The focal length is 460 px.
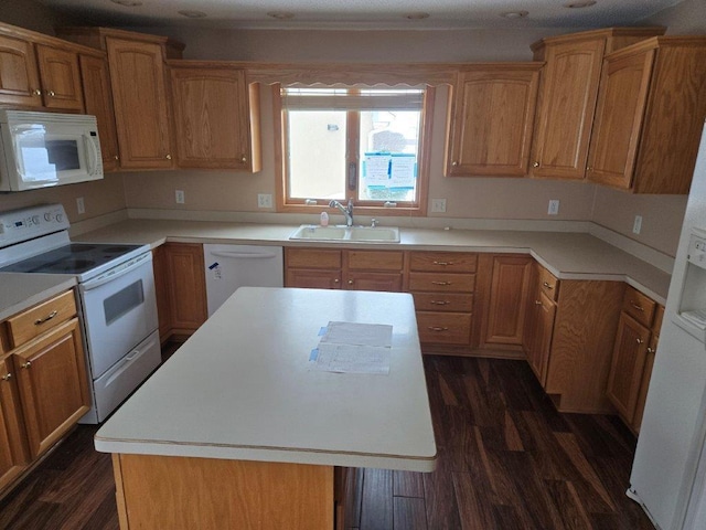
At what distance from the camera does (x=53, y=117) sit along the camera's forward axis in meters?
2.46

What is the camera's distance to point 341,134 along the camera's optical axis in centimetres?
362

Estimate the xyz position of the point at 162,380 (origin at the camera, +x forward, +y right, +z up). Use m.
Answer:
(1.33, -0.55, -0.33)

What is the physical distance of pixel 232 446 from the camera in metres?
1.06

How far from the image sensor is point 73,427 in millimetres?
2520

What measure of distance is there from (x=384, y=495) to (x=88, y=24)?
11.9 ft

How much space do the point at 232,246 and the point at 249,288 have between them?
48.2 inches

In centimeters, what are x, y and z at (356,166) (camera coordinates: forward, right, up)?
(366, 3, 78)

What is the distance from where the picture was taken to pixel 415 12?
2.93m

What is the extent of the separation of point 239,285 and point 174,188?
1.12 metres

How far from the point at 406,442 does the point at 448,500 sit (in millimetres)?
1242

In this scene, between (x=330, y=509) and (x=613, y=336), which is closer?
(x=330, y=509)

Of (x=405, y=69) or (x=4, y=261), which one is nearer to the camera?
(x=4, y=261)

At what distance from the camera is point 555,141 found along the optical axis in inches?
121

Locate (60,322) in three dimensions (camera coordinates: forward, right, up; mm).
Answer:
(2229, -1417, -280)

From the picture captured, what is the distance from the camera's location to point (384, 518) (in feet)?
6.48

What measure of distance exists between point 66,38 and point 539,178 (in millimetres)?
3255

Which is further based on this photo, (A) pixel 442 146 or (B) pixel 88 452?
(A) pixel 442 146

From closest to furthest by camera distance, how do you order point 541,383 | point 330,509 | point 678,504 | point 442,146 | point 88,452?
point 330,509 → point 678,504 → point 88,452 → point 541,383 → point 442,146

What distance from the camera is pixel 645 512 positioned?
6.59 ft

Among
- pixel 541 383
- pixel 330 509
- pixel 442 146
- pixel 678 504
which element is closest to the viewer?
pixel 330 509

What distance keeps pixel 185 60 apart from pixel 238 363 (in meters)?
2.73

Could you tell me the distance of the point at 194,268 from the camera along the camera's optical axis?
3.33m
